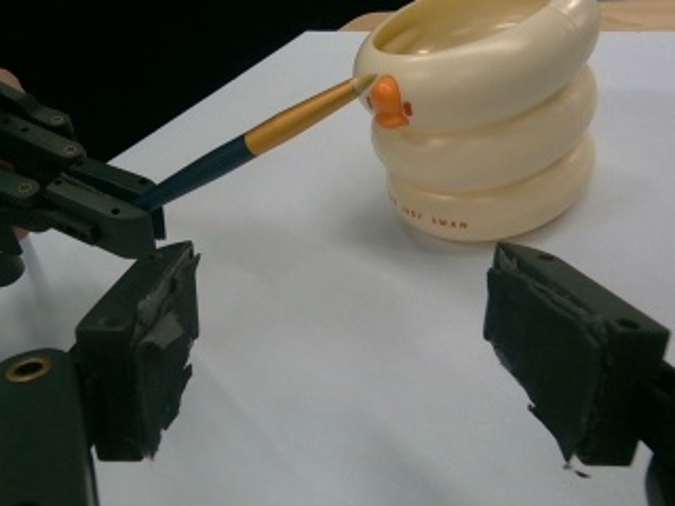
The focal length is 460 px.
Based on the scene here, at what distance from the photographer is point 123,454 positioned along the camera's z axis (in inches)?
2.79

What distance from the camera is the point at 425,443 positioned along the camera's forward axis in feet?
0.574

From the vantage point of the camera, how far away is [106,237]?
0.532 feet

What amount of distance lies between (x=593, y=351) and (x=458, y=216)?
0.152 m

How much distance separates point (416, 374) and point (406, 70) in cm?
12.5

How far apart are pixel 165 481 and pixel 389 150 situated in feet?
0.602

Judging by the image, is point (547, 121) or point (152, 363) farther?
point (547, 121)

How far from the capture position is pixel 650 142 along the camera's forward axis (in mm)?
252

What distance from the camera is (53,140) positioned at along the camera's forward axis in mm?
176

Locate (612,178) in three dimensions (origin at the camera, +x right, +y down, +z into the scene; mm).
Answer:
(137, -38, 242)

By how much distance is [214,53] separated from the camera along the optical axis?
3.755ft

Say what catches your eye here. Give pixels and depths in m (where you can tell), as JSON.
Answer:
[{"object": "holder", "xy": [484, 117], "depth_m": 0.185}, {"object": "brush", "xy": [254, 135]}]

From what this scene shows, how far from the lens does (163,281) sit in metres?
0.082

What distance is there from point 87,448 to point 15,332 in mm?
344

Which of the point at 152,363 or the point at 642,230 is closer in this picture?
the point at 152,363

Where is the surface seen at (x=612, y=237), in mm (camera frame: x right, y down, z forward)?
(123, -7, 216)

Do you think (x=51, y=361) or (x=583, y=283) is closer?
(x=51, y=361)

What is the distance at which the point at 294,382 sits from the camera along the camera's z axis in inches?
8.42
